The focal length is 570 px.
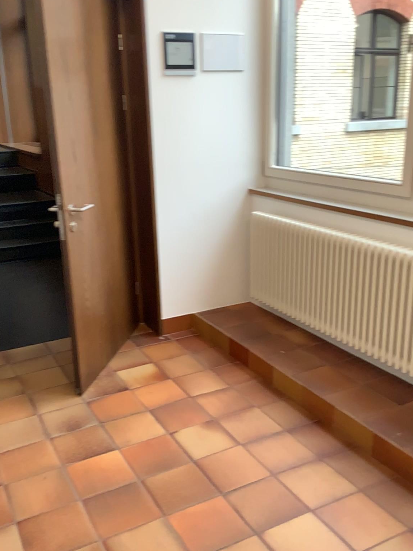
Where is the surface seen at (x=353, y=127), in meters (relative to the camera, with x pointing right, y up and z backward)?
(1.12, 1.13, -4.35)

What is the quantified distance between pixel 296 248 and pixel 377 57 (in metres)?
1.93

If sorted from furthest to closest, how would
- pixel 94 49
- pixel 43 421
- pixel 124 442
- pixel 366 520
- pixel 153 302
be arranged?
pixel 153 302, pixel 94 49, pixel 43 421, pixel 124 442, pixel 366 520

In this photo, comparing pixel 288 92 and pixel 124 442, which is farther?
pixel 288 92

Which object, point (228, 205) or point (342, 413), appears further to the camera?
point (228, 205)

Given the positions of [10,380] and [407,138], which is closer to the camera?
[407,138]

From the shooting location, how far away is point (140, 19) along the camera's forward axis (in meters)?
3.37

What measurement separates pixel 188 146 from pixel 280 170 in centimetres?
62

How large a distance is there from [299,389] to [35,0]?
92.7 inches

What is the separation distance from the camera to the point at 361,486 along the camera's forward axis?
2304 mm

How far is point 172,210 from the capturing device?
3697 mm

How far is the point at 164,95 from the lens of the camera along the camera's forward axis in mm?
3470

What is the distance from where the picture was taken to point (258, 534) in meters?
2.05

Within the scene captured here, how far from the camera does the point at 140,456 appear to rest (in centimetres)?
253

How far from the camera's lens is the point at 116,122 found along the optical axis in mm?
3692

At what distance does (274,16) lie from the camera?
3694mm

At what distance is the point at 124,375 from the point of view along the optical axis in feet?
10.8

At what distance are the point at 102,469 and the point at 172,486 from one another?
33 cm

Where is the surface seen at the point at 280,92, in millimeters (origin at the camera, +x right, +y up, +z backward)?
(496, 1229, -3839)

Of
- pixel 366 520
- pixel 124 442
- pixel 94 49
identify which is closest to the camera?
pixel 366 520

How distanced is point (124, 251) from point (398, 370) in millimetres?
1936

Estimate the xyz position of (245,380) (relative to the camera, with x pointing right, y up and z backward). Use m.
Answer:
(0.22, -0.60, -3.24)

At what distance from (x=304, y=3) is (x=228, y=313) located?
83.7 inches
